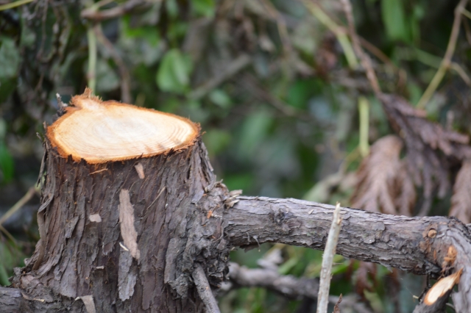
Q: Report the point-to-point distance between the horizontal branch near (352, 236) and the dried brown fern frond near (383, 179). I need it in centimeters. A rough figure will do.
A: 27
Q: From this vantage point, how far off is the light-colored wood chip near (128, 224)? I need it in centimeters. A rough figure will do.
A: 57
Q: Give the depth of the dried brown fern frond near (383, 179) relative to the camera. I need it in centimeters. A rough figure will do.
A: 81
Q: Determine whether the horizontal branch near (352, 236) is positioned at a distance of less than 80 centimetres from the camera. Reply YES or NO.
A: YES
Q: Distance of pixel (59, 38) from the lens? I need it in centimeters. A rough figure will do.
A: 81
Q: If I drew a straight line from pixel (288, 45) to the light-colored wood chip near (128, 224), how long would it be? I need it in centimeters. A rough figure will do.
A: 58
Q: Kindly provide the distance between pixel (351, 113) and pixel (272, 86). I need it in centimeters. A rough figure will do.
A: 18
